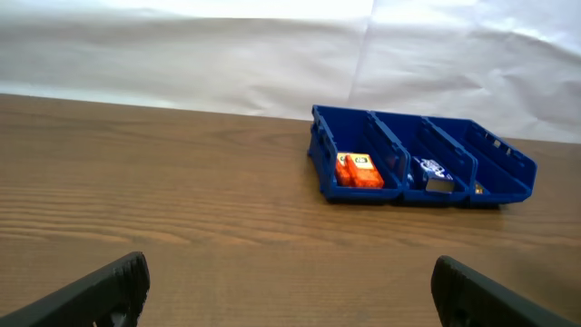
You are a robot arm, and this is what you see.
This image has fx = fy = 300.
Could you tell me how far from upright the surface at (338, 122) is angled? roughly 1 deg
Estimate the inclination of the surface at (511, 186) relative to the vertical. roughly 5 deg
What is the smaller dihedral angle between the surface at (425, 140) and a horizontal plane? roughly 87 deg
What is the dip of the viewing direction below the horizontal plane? roughly 32 deg
